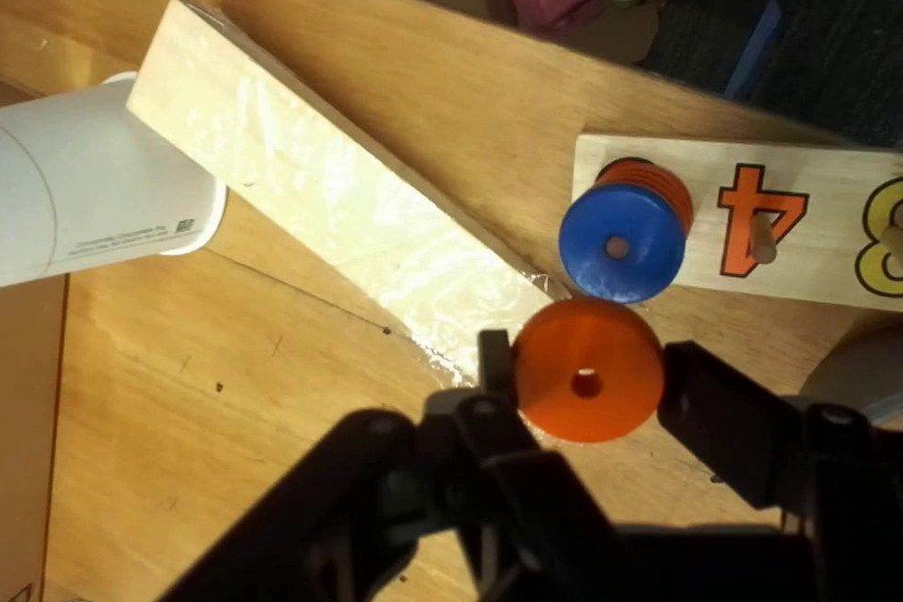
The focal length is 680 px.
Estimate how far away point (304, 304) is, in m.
0.33
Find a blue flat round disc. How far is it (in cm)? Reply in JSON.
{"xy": [621, 215], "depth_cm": 20.1}
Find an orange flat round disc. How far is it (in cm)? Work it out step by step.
Pixel: (592, 346)
Opposite edges: (581, 297), (596, 442)
Apparent span = sqrt((596 - 581)**2 + (442 - 297)**2) = 146 px
Actual span ~ 3.4 cm
Distance = focal length * actual span / apparent span = 680 * 3.4 / 146 = 15.8 cm
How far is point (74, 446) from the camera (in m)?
0.43
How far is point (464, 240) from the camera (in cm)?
26.6
